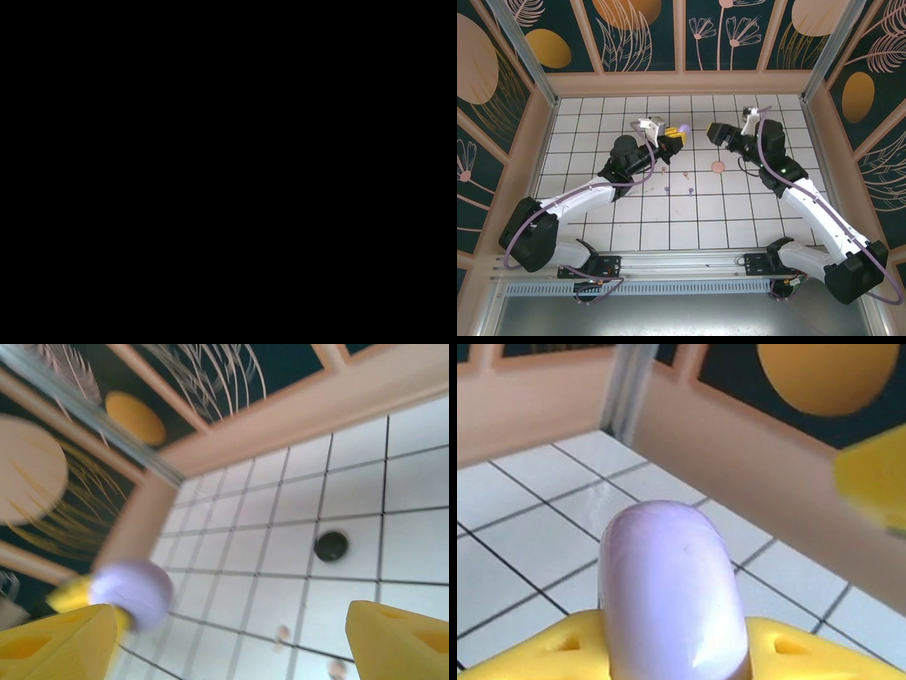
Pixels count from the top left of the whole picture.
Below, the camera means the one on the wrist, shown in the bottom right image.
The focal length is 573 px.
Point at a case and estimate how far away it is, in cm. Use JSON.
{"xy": [670, 624], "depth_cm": 7.4}
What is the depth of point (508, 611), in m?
0.471
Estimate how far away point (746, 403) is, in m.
0.767
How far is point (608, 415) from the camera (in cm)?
87.2
